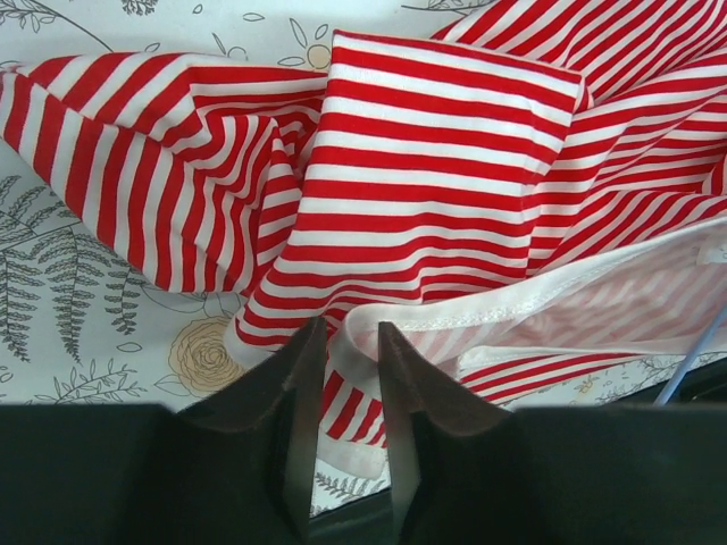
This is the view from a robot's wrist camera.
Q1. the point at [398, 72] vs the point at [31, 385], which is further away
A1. the point at [31, 385]

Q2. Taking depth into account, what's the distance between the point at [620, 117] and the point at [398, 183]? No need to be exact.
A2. 4 inches

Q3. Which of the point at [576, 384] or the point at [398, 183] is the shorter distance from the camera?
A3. the point at [398, 183]

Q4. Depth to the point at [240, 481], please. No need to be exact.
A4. 2 inches

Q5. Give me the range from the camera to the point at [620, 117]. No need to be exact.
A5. 7 inches

